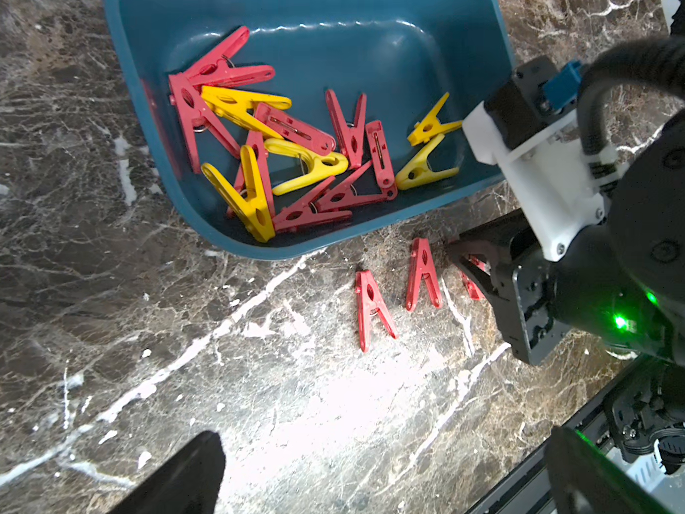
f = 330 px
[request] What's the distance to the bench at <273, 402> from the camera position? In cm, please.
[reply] That's 23.3 centimetres.
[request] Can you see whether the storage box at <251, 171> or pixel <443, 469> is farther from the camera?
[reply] Pixel <443, 469>, I'd say.
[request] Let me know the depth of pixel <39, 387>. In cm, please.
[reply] It's 19.8 centimetres away.
